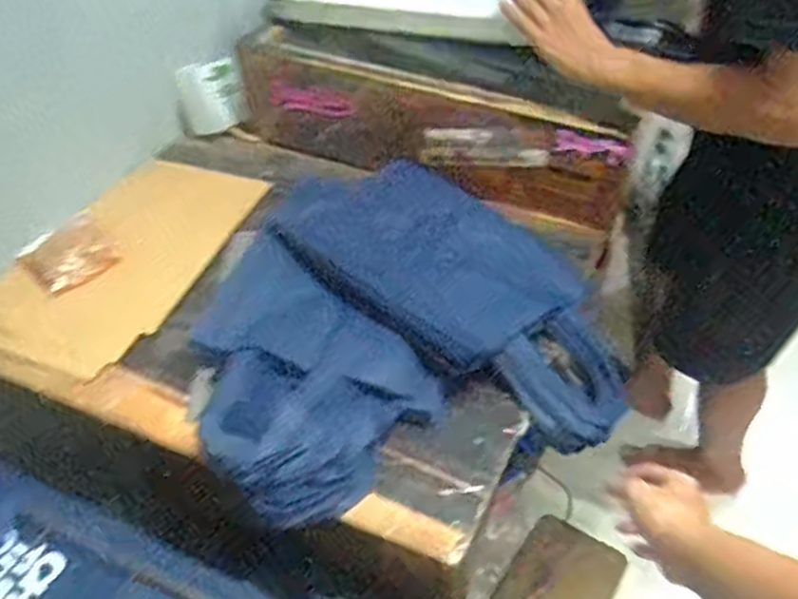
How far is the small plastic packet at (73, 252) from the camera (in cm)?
100.9
